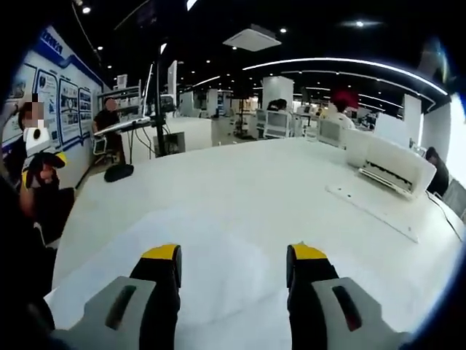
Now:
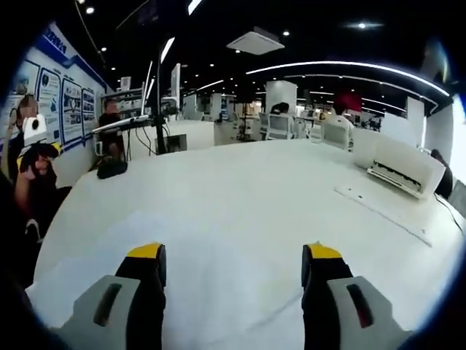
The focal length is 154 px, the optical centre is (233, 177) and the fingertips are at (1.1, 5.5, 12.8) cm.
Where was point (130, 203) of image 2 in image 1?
[139, 206]
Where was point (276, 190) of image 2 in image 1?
[274, 191]
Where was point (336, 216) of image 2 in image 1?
[326, 214]
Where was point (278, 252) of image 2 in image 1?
[277, 246]
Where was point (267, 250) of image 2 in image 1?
[268, 244]
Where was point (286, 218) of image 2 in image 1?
[283, 217]
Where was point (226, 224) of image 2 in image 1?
[232, 222]
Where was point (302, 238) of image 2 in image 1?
[296, 235]
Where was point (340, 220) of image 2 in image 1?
[329, 218]
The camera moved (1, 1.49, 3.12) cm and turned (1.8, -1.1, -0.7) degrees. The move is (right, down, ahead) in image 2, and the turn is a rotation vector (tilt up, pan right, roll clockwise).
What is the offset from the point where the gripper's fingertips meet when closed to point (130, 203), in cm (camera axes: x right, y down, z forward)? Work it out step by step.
Same point in image 1: (139, 206)
Lens distortion: too large to triangulate
Depth by eye: about 21.5 cm
Right of the camera: about -17.4 cm
Down from the camera: about 4.5 cm
Offset = (right, down, depth) - fingertips = (-17.4, 4.5, 21.5) - (1.1, 5.5, 12.8) = (-18.5, -1.0, 8.7) cm
Between the fingers? no
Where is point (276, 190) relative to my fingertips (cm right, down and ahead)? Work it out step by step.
Same point in image 1: (274, 191)
Lens distortion: small
Corrected for the turn = (274, 191) rotated by (-1.8, 1.1, 0.7) degrees = (277, 197)
Shift in y = 197 - 190 = 7 px, too small to triangulate
Depth by eye: about 27.3 cm
Right of the camera: about 7.8 cm
Down from the camera: about 2.5 cm
Offset = (right, down, depth) - fingertips = (7.8, 2.5, 27.3) - (1.1, 5.5, 12.8) = (6.7, -3.0, 14.5) cm
Between the fingers? no
